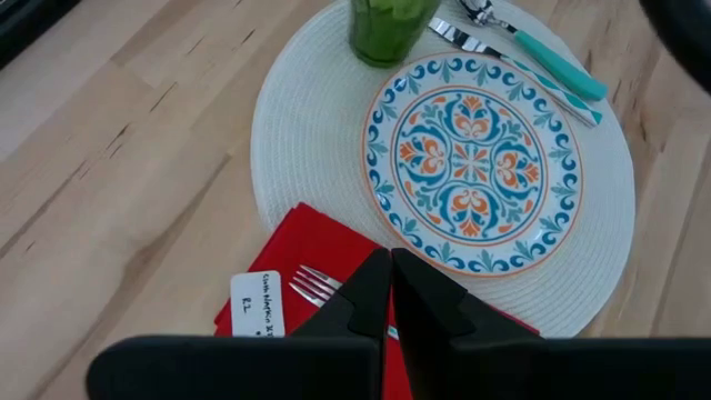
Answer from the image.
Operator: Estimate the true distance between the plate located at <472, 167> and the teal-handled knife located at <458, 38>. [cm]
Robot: That's roughly 13.5 cm.
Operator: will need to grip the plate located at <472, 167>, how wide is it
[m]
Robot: 0.202 m or so.
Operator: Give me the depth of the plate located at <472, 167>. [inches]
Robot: Roughly 12.6 in.
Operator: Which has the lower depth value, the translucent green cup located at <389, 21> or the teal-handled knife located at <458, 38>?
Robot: The nearer one is the translucent green cup.
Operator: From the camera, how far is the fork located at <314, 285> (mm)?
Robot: 268 mm, roughly.
